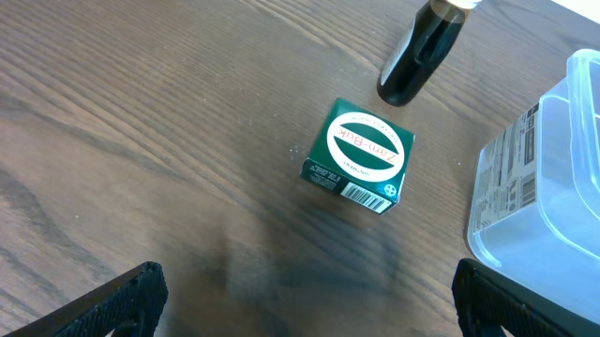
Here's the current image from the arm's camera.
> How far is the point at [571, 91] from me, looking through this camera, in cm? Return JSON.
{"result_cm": 16.3}
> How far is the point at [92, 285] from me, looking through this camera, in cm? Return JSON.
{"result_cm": 15.6}
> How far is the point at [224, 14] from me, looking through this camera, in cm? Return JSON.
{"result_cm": 27.6}
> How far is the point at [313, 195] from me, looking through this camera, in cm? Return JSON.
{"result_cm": 20.9}
